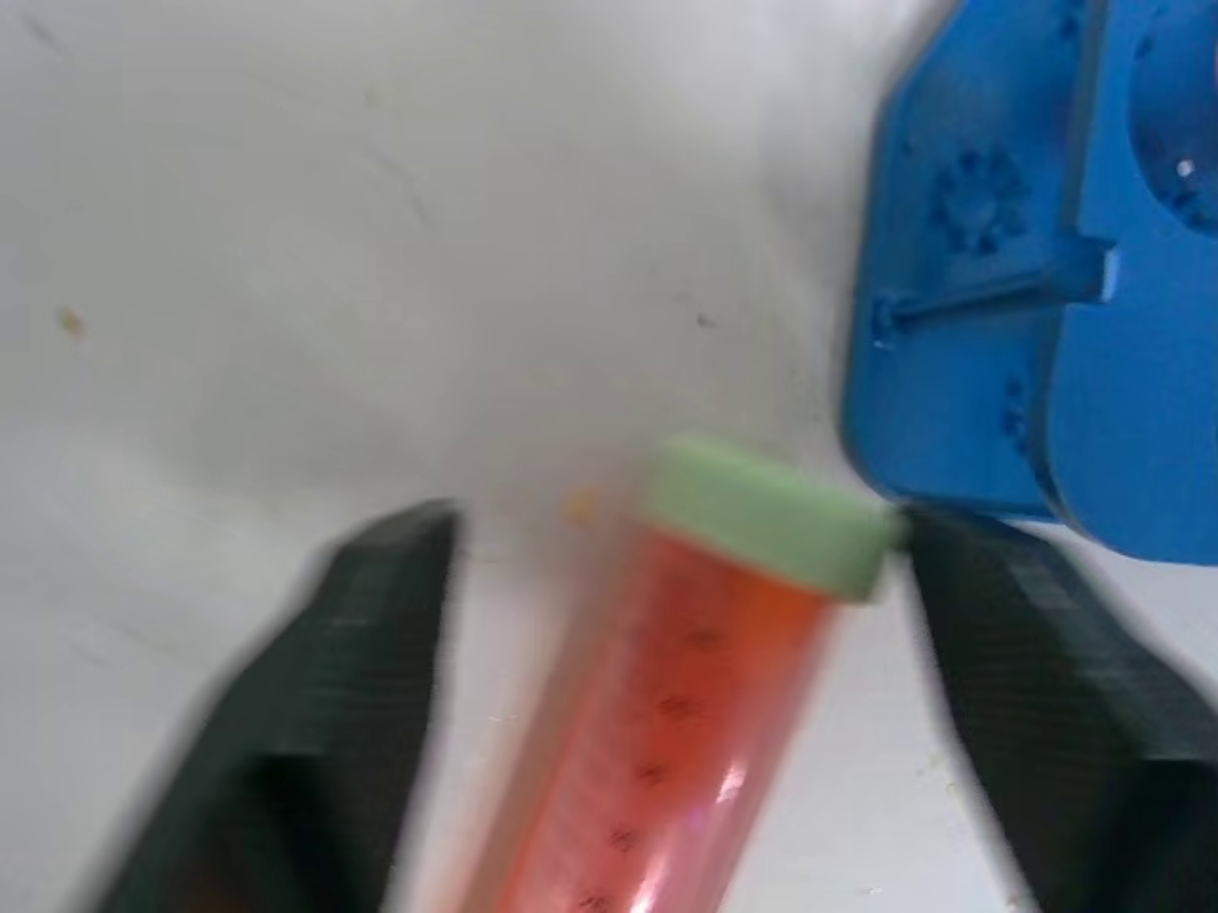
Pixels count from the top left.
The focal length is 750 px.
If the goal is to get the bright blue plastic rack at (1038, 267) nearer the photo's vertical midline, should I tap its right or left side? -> right
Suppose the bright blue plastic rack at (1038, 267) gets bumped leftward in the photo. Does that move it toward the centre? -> yes
